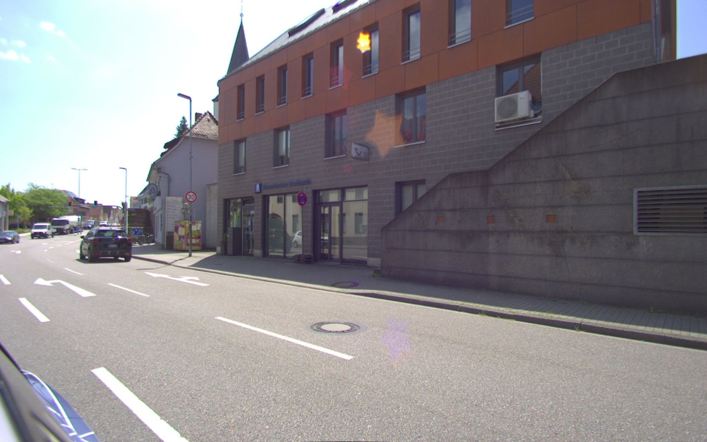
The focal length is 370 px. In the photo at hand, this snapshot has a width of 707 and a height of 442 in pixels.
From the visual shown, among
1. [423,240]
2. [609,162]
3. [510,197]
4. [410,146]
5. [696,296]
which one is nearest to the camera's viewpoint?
[696,296]

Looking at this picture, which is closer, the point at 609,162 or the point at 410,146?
the point at 609,162

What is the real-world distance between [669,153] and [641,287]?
232 cm

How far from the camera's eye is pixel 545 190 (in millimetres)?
7633

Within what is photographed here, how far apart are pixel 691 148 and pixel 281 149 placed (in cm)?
1456

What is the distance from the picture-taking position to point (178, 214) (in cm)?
2541

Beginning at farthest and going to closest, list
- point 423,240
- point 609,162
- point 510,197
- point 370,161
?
point 370,161 > point 423,240 > point 510,197 > point 609,162

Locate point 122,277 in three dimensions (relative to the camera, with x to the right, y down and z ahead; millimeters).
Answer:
(-6961, 1720, 11356)

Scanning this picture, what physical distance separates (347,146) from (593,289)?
936cm

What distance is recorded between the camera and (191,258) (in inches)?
695

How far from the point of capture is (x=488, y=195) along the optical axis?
845 cm

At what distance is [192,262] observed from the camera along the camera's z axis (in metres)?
16.3

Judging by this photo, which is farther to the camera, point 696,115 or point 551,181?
point 551,181

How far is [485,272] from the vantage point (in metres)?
8.46

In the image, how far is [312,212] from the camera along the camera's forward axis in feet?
50.7

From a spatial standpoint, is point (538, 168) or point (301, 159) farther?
point (301, 159)

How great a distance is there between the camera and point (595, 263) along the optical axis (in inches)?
278

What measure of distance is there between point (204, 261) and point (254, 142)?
607 centimetres

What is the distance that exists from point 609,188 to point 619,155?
60 centimetres

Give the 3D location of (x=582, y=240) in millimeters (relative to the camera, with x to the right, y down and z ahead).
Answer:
(4602, 393, 7205)

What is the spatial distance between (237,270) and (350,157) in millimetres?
5804

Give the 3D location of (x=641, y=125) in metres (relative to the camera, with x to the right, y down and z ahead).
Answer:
(5.32, -1.67, 6.66)

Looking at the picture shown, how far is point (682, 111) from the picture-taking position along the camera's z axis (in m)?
6.27
